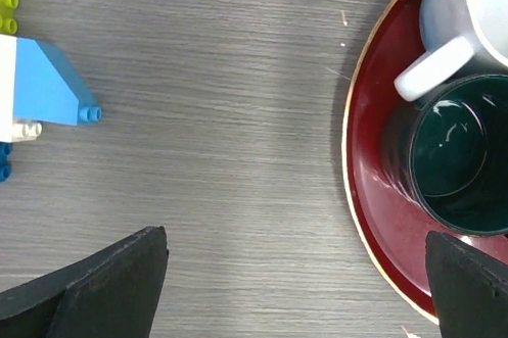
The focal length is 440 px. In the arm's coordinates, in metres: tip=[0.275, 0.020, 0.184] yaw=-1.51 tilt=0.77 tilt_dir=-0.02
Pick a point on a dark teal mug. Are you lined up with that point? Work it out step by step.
Dark teal mug: at (475, 140)
Going straight down, the gripper lands at: (279, 184)
Error right in the picture: about 0.137 m
Error up in the picture: about 0.033 m
Picture right, in the arm's axes = (cos(yaw), sin(yaw)) = (cos(-1.51), sin(-1.51)) = (0.061, -0.998)
Picture up, in the arm's axes = (-sin(yaw), cos(yaw)) = (0.998, 0.061)
Move = error right * picture right + error up * picture up = 0.137 * (0.061, -0.998) + 0.033 * (0.998, 0.061) = (0.041, -0.135) m
Goal = tip + move = (0.275, 0.020) + (0.041, -0.135) = (0.316, -0.115) m
Distance to move = sqrt(0.041^2 + (-0.135)^2) = 0.141 m
Lined up (within 0.02 m)? 0.141 >= 0.02, so no
